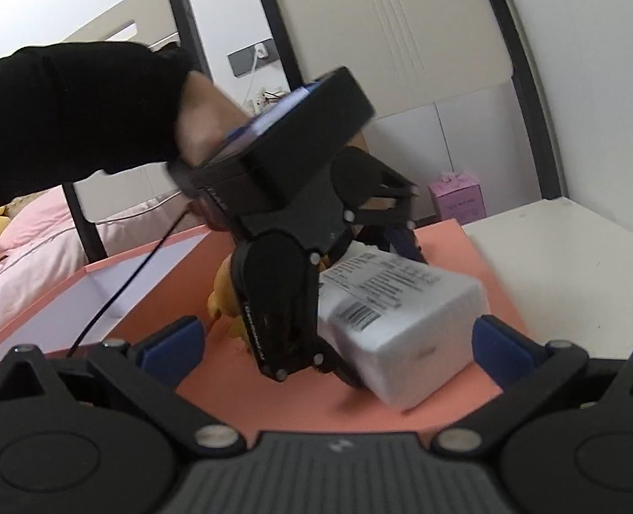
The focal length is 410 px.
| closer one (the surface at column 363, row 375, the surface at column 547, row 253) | the surface at column 363, row 375 |
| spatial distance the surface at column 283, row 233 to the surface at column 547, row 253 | 31.6 centimeters |
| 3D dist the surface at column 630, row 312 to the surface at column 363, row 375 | 23.1 centimeters |
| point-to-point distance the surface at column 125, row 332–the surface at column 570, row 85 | 56.0 centimeters |
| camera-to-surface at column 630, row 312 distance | 26.9 centimeters |
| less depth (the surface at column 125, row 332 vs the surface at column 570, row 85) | the surface at column 125, row 332 |
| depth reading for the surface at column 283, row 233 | 25.8 centimeters |
